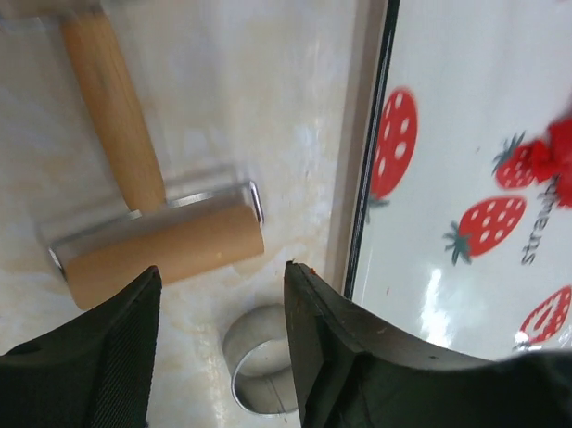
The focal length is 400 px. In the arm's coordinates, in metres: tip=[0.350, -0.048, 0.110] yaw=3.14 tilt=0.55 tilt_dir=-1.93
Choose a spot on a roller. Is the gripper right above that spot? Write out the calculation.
Roller: pixel (193, 233)
Where the gripper would land: (196, 202)
Offset right in the image ~ -0.004 m
Offset up in the image ~ -0.012 m
Image right, in the arm's axes = (cos(yaw), sin(yaw)) = (cos(3.14), sin(3.14)) = (-1.000, 0.002)
Image up, in the arm's axes = (-sin(yaw), cos(yaw)) = (-0.002, -1.000)
Move = offset right * image right + offset up * image up = -0.004 * (-1.000, 0.002) + (-0.012) * (-0.002, -1.000) = (0.004, 0.012) m
Target = tip + move = (0.350, -0.048) + (0.004, 0.012) = (0.354, -0.036) m
Length of the move = sqrt(0.004**2 + 0.012**2) = 0.013 m
Lined up (within 0.02 m)? 0.013 < 0.02, so yes
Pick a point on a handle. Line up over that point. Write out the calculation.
Handle: pixel (89, 34)
Where the gripper would land: (196, 202)
Offset right in the image ~ -0.046 m
Offset up in the image ~ 0.085 m
Image right, in the arm's axes = (cos(yaw), sin(yaw)) = (cos(3.14), sin(3.14)) = (-1.000, 0.002)
Image up, in the arm's axes = (-sin(yaw), cos(yaw)) = (-0.002, -1.000)
Move = offset right * image right + offset up * image up = -0.046 * (-1.000, 0.002) + 0.085 * (-0.002, -1.000) = (0.046, -0.085) m
Target = tip + move = (0.350, -0.048) + (0.046, -0.085) = (0.396, -0.133) m
Length of the move = sqrt(0.046**2 + (-0.085)**2) = 0.097 m
Lined up already (within 0.02 m)? 0.097 >= 0.02, so no
